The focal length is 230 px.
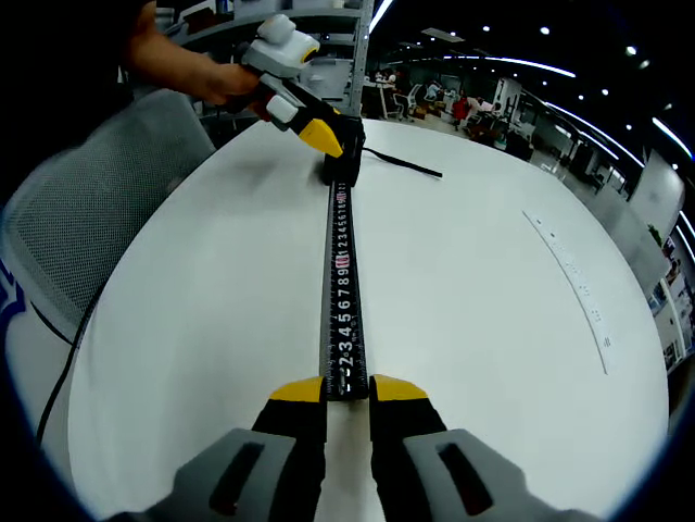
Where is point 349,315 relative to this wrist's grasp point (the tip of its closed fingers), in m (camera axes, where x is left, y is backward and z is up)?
(0.005, -0.021, 0.031)

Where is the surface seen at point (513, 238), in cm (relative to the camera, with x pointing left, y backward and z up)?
(-21.7, -25.1, 4.0)

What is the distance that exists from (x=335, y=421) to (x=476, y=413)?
0.095 metres

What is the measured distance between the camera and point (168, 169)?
0.283 meters

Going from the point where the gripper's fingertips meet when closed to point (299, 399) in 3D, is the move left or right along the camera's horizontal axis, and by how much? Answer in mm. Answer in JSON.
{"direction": "left", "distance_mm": 24}

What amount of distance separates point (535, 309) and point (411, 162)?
0.306m

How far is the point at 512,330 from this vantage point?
0.160 m

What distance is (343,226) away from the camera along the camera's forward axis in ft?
0.686

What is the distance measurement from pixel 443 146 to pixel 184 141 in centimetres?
58.0

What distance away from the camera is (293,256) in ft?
0.637

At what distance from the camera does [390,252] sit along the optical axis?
20.8 centimetres

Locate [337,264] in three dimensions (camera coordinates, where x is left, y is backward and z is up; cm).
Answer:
(1.1, -17.9, 0.3)

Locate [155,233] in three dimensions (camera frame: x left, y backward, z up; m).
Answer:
(0.235, -0.200, 0.042)

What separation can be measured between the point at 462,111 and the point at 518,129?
4.376ft

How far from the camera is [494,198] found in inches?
12.64

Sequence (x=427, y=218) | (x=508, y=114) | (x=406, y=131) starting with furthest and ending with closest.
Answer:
(x=508, y=114)
(x=406, y=131)
(x=427, y=218)

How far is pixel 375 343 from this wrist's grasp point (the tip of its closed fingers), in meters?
0.029

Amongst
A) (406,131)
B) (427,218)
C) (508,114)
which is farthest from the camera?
(508,114)

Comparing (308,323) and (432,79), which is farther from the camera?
(432,79)

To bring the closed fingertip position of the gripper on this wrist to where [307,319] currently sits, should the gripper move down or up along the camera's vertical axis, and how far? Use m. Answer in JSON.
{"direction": "up", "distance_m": 0.026}

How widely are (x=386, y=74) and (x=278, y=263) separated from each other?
16.672 ft

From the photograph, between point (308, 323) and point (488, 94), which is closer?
point (308, 323)

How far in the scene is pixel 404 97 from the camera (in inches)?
133.61

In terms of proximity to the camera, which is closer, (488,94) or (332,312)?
(332,312)

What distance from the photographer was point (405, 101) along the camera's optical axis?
348.0 cm

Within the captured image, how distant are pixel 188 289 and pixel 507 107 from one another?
19.624 feet

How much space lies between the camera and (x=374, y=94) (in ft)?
11.029
